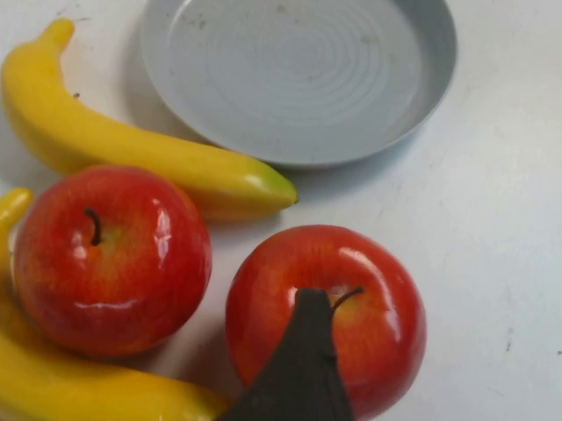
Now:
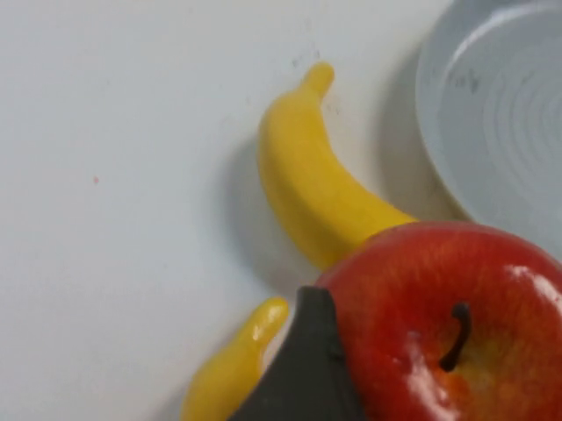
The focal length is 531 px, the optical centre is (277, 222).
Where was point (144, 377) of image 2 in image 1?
out of view
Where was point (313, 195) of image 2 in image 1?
[44, 105]
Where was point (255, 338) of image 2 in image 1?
[1, 219]
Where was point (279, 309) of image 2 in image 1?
[25, 195]
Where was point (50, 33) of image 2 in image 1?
out of view
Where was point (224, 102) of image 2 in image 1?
out of view
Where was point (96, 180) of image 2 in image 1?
out of view
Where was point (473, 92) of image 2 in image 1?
[201, 30]
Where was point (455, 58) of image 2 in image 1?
[187, 2]
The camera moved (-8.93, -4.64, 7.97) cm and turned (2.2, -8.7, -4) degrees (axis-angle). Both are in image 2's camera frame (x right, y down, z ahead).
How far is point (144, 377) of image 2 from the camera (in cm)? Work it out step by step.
Match in image 1: out of view, so can't triangulate
Depth by eye ≈ 23.2 cm
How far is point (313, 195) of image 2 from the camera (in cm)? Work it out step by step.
Match in image 1: (44, 105)
Lens distortion: small
Corrected for the turn = (44, 105) rotated by (-2.2, 8.7, 4) degrees = (144, 119)
Disparity in x = 144 - 313 = -169 px
Pixels from centre = 144 - 277 = -133 px
Depth = (focal length × move right - pixels from centre × move ahead) / disparity = (531 × (-8.93) - (-133) × 7.97) / (-169) = (-4741.83 - (-1060.01)) / (-169) = -3681.82 / (-169) = 21.8 cm
